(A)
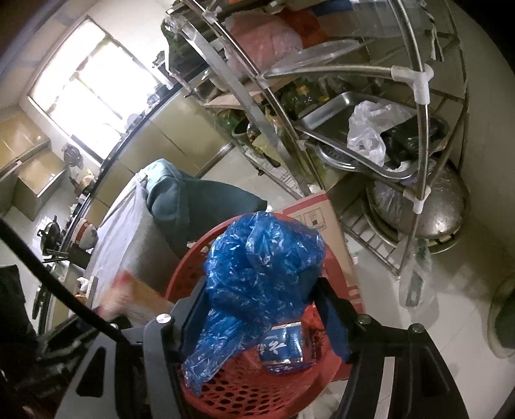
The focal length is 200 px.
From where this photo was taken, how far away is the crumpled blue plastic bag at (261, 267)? 0.3 feet
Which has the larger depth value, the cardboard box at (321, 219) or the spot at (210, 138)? the spot at (210, 138)
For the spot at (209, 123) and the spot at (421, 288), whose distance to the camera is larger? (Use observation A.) the spot at (209, 123)
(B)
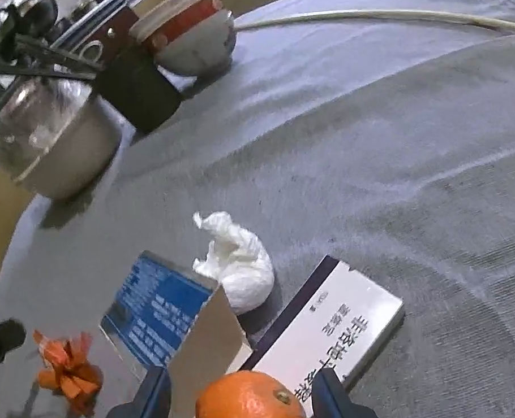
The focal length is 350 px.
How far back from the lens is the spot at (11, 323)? 0.6 feet
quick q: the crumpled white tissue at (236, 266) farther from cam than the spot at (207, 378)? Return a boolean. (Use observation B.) true
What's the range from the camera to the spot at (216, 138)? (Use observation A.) 5.1 feet
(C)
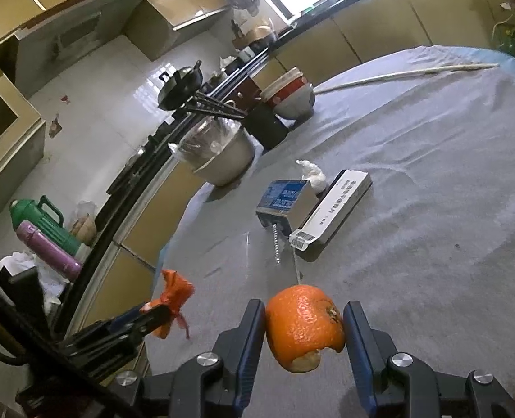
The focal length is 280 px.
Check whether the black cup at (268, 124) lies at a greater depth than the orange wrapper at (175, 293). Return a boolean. true
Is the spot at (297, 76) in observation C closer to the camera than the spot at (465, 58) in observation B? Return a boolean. false
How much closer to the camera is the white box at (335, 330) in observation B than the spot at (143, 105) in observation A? 4.2 feet
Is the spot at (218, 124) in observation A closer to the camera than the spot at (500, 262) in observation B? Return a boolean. false
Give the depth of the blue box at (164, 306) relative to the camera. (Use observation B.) 0.5 feet
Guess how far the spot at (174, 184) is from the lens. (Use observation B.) 1.0 feet
